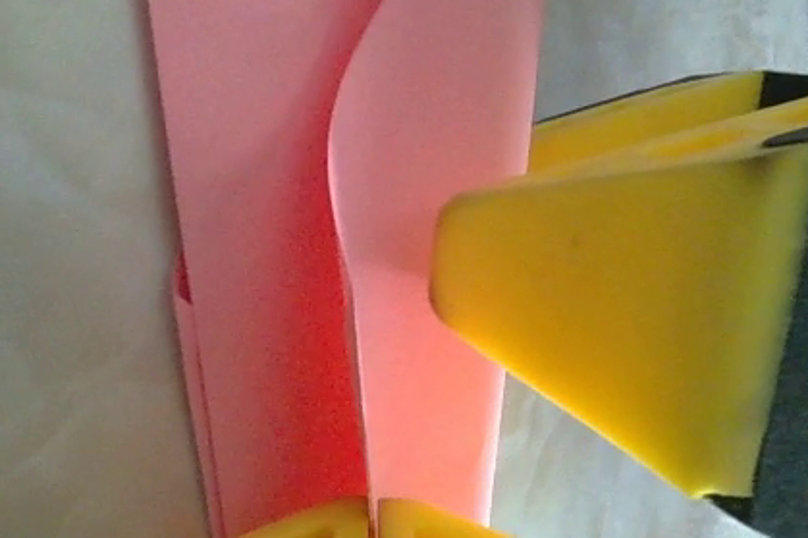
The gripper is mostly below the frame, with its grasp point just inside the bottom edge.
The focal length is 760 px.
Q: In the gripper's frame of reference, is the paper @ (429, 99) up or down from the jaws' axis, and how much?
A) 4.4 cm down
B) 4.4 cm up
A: B
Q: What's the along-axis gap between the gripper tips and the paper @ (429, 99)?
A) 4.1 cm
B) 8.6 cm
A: A
